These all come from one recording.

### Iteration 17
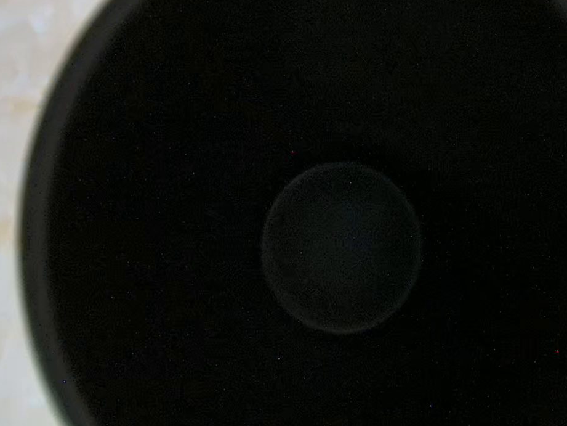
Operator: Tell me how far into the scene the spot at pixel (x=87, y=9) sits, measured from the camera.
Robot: 22.3 centimetres.
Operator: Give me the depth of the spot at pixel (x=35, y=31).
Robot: 22.7 centimetres.
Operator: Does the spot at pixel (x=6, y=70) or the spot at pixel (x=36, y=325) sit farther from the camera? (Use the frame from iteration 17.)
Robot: The spot at pixel (x=6, y=70).
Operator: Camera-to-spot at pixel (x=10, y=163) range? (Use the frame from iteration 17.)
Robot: 21.4 centimetres.

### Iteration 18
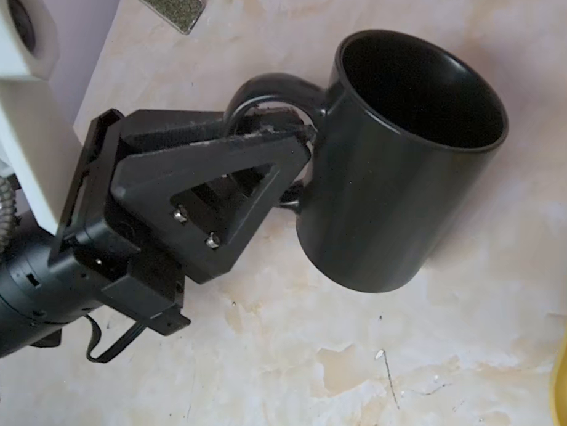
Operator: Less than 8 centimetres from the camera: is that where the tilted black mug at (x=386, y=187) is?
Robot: No.
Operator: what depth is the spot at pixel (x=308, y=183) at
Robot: 20.8 centimetres.
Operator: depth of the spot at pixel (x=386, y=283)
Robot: 20.8 centimetres.
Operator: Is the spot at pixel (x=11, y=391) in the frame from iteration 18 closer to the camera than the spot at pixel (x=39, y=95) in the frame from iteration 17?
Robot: No.
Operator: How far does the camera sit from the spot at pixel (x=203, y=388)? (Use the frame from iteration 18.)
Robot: 34.5 centimetres.
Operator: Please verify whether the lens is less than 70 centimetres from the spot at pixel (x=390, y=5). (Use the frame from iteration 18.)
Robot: Yes.
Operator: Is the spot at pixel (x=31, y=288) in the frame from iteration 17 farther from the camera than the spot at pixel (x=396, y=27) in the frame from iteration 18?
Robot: No.
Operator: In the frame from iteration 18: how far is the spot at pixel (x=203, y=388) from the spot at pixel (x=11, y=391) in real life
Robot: 33.9 centimetres.
